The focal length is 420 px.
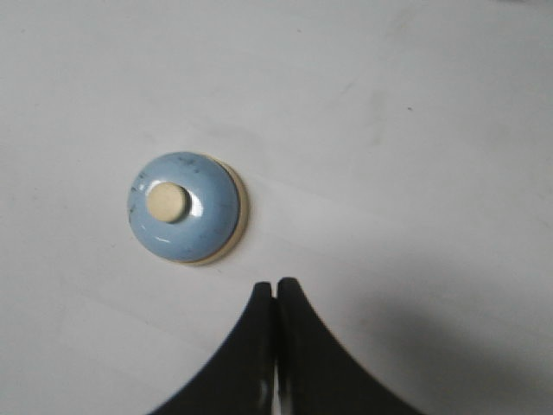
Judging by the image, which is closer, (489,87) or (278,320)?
(278,320)

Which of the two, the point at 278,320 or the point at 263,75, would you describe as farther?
the point at 263,75

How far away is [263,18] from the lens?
0.262 m

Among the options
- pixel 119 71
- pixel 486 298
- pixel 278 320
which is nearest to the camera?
pixel 278 320

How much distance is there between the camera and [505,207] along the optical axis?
0.753 ft

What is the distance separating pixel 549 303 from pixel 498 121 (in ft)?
0.326

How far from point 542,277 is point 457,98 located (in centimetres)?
10.4

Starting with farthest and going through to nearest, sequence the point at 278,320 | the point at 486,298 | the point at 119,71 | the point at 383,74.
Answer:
the point at 119,71 → the point at 383,74 → the point at 486,298 → the point at 278,320

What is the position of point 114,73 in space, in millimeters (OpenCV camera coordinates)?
(-101, -79, 271)

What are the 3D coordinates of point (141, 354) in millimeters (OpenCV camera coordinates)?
(-75, 90, 244)

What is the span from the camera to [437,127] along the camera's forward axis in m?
0.240

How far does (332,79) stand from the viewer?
0.824 feet

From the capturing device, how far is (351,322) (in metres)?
0.232

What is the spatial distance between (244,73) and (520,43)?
157mm

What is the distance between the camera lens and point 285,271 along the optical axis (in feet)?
0.787

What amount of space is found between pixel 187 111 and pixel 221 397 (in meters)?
0.217

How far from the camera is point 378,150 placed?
0.242 m

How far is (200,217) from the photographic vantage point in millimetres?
216

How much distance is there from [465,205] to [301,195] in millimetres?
89

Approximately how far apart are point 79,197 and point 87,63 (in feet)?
0.284

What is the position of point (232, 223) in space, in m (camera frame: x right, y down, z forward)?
(-0.022, 0.014, 0.229)

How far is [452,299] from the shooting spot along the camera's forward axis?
22.7 centimetres
